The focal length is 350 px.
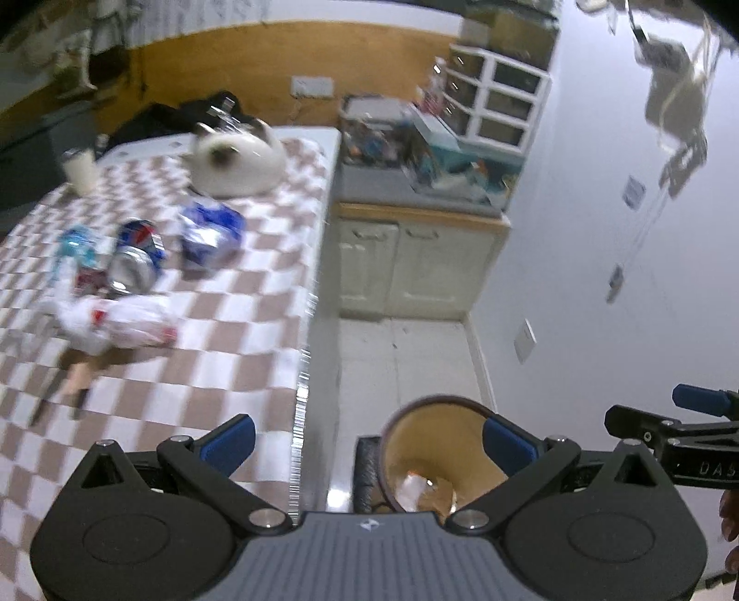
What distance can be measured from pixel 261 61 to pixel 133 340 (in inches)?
53.60

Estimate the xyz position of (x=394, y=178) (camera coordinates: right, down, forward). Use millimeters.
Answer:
(86, -523, 1052)

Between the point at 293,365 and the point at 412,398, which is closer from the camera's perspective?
the point at 293,365

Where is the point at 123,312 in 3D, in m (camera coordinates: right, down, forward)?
(-0.231, -0.023, 0.264)

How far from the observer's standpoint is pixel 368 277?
1192mm

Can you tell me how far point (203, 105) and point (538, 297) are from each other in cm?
137.9

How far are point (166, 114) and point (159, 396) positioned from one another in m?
1.237

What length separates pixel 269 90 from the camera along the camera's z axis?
3.668 ft

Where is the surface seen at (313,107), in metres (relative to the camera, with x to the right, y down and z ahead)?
(-0.231, -0.960, 1.194)

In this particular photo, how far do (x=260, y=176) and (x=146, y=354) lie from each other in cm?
33.0

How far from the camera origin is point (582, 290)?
26.53 inches

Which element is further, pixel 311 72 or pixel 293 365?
pixel 311 72

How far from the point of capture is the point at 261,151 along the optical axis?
0.453 metres

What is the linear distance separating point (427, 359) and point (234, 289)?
39.22 inches

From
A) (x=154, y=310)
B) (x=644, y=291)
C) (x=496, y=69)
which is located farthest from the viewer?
(x=496, y=69)

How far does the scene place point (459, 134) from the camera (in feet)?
2.819

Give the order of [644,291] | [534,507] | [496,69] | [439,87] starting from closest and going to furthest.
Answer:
1. [534,507]
2. [644,291]
3. [496,69]
4. [439,87]

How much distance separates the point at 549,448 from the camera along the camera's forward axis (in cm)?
9.0

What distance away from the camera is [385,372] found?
47.97 inches

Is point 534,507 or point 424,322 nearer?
point 534,507

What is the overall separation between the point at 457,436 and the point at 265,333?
454mm

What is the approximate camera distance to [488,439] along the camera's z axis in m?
0.125

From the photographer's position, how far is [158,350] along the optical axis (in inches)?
11.56
